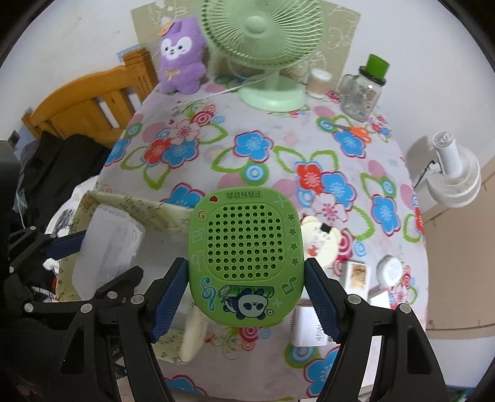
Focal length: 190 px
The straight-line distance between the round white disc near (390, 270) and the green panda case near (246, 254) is 270 millimetres.
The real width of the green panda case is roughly 72 millimetres.
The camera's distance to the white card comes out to 198 millimetres.
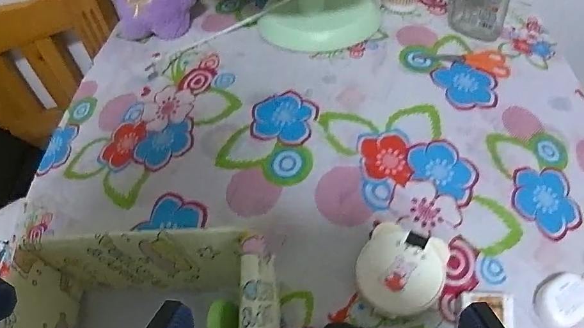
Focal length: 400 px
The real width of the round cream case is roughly 73 millimetres.
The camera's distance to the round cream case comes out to 309 millimetres.
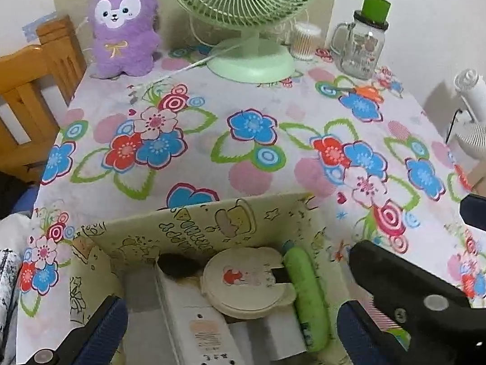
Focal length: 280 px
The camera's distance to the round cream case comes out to 231 millimetres.
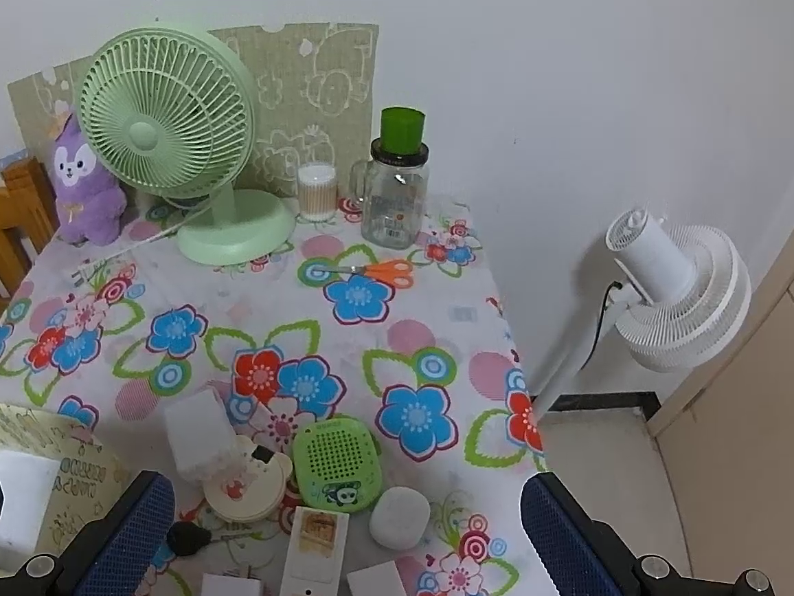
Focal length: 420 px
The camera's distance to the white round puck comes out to 326 millimetres.
